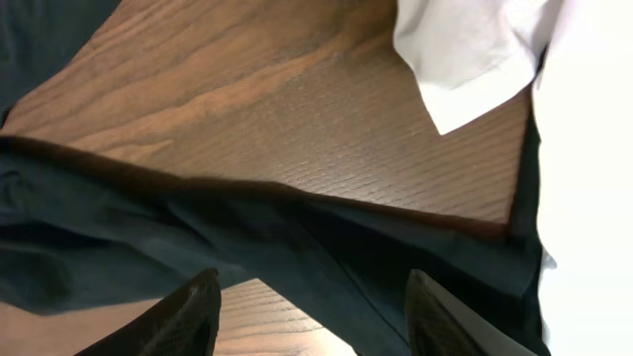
The remaining forward travel before the fingers are even with the black cloth @ x=49, y=28 is 183 millimetres.
Measured sideways from the fingers, the position of the black cloth @ x=49, y=28 is 194 millimetres left.
Looking through the wrist camera, the vertical separation between the gripper's forward line and the black cloth @ x=49, y=28 is 73 millimetres up.
